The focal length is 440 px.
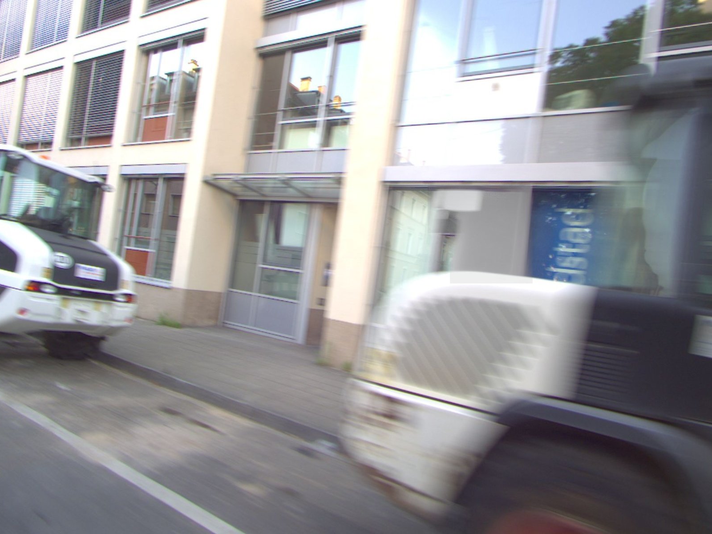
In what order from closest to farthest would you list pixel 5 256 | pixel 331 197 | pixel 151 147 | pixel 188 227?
pixel 5 256, pixel 331 197, pixel 188 227, pixel 151 147

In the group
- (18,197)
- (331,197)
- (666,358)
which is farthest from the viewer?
(331,197)

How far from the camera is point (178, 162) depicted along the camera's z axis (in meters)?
9.87

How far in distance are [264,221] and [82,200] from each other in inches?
211

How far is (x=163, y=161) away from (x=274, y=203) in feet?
9.21

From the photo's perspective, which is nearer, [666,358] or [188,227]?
[666,358]

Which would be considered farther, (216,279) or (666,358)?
(216,279)

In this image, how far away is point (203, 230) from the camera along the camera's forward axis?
379 inches

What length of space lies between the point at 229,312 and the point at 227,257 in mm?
1230

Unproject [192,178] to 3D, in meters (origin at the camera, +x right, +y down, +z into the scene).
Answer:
(-3.60, -1.86, 9.60)

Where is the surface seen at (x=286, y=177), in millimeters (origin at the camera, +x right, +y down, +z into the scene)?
(-1359, -1681, 8583)

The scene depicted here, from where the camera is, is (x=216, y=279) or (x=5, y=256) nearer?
(x=5, y=256)

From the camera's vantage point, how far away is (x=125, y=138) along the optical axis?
11.1 m

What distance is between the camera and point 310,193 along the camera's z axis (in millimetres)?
9182

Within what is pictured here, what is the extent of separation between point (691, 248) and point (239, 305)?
9364 mm

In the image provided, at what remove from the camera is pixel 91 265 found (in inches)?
202

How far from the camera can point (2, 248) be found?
4801mm

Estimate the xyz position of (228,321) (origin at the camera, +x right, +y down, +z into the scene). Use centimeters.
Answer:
(-301, 125, 1025)

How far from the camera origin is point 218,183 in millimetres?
9813

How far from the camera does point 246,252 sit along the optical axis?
10.8m

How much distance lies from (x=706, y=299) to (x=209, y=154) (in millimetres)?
9421

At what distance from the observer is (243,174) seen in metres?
10.4

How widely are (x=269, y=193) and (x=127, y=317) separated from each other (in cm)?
484
